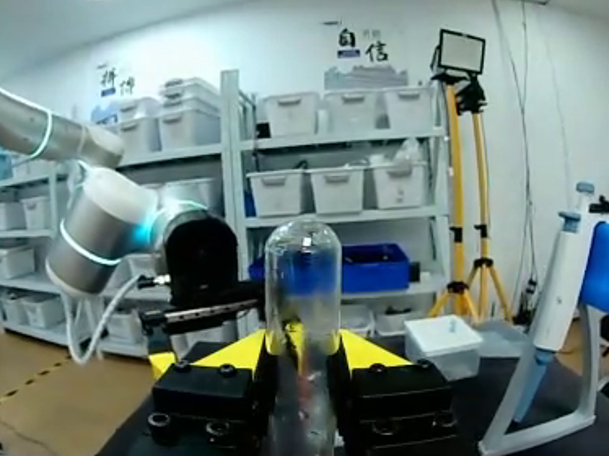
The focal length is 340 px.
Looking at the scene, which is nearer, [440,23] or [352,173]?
[352,173]

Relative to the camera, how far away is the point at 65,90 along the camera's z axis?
2442mm

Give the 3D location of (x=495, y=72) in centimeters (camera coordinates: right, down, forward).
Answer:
(143.5, -114.1, 208.6)

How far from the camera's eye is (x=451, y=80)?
150.8 centimetres

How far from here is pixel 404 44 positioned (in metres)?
2.148

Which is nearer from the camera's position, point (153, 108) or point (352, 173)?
point (352, 173)

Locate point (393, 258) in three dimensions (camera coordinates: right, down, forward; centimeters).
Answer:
(52.1, 17.9, 197.4)

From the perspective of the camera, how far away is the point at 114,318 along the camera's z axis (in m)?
2.040

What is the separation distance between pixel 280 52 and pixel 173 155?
1104 millimetres

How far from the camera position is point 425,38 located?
2124 millimetres

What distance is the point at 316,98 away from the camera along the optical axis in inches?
68.34

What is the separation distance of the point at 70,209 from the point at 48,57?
3.447 meters

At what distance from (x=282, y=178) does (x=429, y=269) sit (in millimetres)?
1036

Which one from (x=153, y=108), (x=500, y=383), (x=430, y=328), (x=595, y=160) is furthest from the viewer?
(x=595, y=160)

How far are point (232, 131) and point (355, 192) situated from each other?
0.744 metres

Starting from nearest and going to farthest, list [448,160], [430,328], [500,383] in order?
[500,383] < [430,328] < [448,160]

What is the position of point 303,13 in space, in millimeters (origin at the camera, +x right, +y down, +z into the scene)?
(-6, -1583, 2197)

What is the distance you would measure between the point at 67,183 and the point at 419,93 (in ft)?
8.297

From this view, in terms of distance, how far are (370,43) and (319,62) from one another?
399 mm

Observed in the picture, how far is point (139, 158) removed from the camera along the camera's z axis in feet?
6.104

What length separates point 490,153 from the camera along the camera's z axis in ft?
7.045

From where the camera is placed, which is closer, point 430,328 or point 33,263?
point 430,328

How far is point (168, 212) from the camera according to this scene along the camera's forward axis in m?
0.413
